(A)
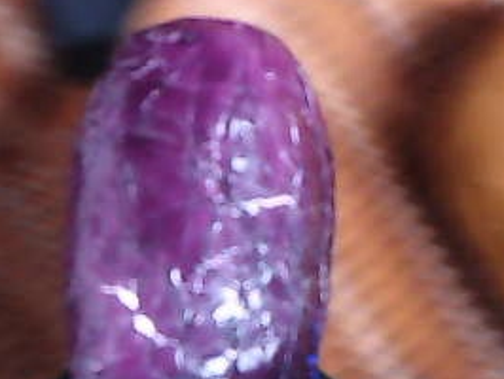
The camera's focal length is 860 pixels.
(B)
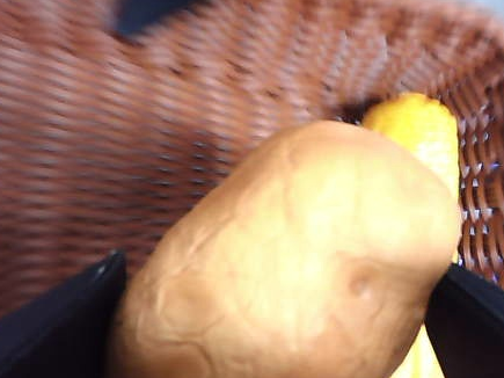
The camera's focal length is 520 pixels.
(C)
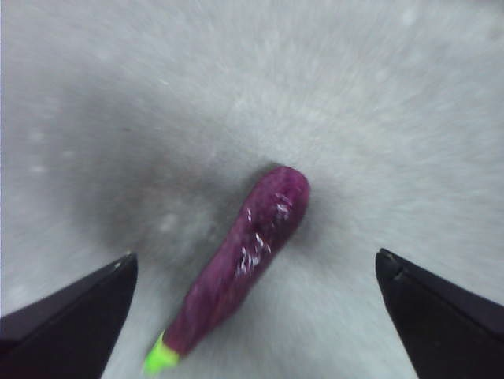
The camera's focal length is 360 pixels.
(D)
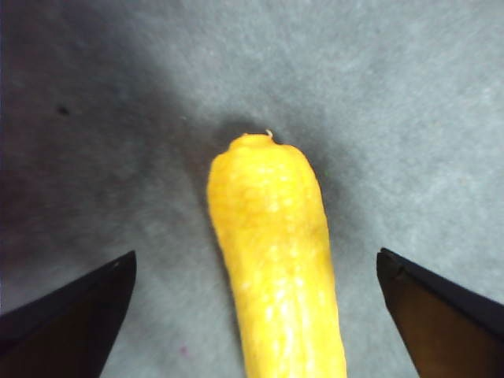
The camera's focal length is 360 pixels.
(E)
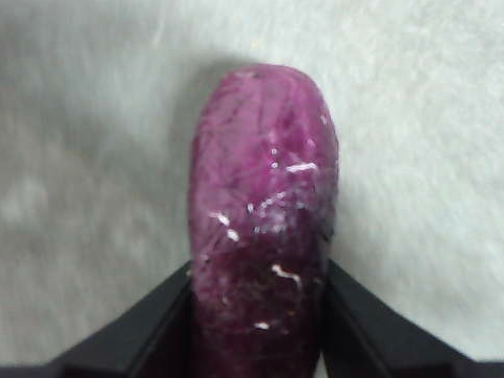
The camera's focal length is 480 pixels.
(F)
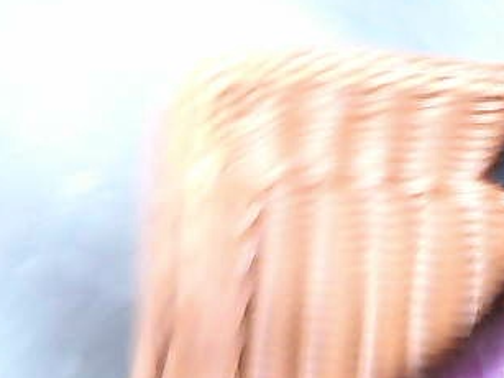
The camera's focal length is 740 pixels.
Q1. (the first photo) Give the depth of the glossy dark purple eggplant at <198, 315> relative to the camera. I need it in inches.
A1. 4

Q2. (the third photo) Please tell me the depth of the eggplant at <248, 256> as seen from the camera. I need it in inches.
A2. 10

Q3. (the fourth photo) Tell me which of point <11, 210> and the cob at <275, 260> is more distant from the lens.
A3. point <11, 210>

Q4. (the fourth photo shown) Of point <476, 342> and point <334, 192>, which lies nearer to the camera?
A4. point <476, 342>

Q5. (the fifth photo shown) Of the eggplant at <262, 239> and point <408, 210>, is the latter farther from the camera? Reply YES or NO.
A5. YES.

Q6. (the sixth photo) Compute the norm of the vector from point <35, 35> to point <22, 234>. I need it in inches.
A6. 5

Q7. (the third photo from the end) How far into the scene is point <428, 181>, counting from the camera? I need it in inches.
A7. 7

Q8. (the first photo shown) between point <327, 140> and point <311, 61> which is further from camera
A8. point <311, 61>

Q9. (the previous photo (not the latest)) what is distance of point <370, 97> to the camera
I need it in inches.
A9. 6

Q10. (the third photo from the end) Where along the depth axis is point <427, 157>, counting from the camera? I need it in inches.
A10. 7

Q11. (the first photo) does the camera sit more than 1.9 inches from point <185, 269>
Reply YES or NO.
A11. YES.

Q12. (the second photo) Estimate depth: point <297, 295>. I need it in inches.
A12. 4

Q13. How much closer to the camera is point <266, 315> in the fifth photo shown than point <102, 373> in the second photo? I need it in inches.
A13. 1

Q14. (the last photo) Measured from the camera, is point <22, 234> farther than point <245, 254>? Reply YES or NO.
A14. YES.

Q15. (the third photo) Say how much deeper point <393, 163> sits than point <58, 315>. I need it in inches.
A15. 7

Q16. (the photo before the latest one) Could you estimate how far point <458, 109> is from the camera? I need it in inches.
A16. 6

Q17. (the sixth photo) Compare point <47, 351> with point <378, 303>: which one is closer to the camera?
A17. point <378, 303>

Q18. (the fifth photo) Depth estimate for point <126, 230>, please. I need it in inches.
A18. 6

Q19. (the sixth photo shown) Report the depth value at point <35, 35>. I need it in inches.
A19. 20

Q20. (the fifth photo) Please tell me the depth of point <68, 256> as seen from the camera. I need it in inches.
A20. 6

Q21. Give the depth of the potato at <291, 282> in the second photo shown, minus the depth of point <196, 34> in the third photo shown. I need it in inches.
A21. -9

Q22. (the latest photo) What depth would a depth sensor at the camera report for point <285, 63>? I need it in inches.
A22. 11

